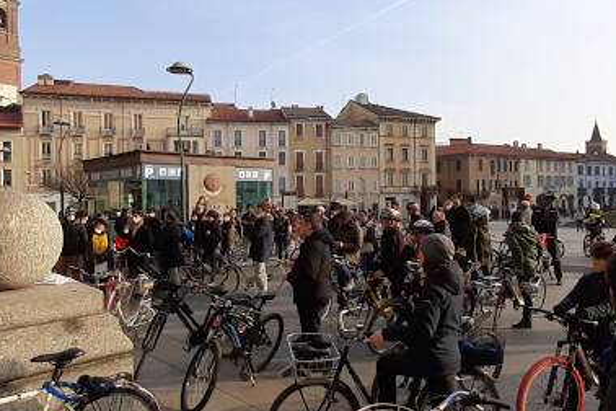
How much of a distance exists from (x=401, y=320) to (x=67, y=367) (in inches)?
96.4

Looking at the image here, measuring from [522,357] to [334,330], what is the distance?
245cm

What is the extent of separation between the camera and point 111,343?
4.14 meters

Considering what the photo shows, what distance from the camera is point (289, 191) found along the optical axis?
68.3 m

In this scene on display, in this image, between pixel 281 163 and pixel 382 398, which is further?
pixel 281 163

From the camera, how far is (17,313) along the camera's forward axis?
12.4 feet

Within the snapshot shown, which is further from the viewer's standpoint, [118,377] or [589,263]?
[589,263]

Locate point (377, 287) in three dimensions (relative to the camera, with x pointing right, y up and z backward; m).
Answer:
(0.96, -1.15, -8.54)

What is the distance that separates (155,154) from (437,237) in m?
26.1

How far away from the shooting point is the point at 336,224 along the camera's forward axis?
1266cm

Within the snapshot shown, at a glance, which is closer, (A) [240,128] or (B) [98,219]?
(B) [98,219]

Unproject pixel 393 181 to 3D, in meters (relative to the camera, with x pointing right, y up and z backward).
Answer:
(10.98, 3.10, -79.00)

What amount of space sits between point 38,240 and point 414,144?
78.3 m

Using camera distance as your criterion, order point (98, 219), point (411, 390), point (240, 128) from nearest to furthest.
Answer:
point (411, 390)
point (98, 219)
point (240, 128)

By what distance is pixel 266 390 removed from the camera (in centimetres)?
606

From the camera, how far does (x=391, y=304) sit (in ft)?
20.7

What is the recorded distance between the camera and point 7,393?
3635 millimetres

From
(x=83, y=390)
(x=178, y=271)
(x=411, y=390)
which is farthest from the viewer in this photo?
(x=178, y=271)

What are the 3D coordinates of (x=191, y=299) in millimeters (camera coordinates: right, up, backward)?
(-2221, -1774, -11318)

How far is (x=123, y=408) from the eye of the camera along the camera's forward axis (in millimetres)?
3844

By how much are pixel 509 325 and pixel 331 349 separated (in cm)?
547

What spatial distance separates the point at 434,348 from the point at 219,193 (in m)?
26.6

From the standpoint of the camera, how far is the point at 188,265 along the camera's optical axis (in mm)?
13567
